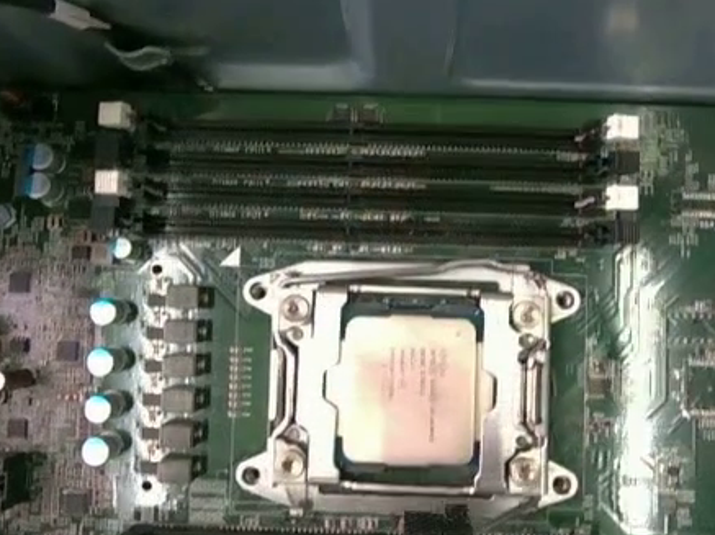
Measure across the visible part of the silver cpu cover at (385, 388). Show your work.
Actual size ≈ 8.2 cm
Endpoints: (271, 388), (548, 390)
Size in the image = sqrt((548 - 271)^2 + (390 - 388)^2) = 277 px
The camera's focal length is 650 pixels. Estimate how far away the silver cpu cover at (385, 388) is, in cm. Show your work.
Depth = focal length * actual size / size in the image = 650 * 8.2 / 277 = 19.2 cm
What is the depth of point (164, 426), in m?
0.190
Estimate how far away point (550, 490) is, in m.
0.194
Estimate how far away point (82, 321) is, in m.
0.199
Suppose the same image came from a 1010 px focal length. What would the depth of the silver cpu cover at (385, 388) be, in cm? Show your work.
Depth = focal length * actual size / size in the image = 1010 * 8.2 / 277 = 29.9 cm
